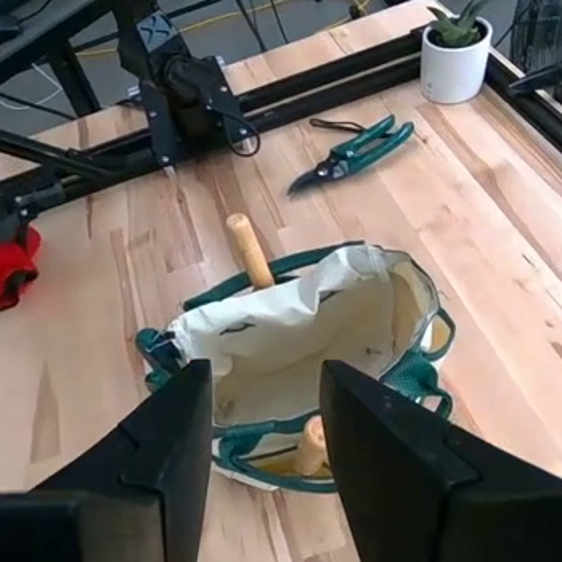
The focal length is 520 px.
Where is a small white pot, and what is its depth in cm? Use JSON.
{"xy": [452, 65], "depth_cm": 60.7}
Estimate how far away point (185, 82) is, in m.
0.61
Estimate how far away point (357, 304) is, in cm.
39.5
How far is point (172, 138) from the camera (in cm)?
68.5
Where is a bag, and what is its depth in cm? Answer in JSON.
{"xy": [355, 313], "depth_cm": 39.9}
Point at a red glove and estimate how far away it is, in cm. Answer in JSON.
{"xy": [2, 265], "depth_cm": 58.2}
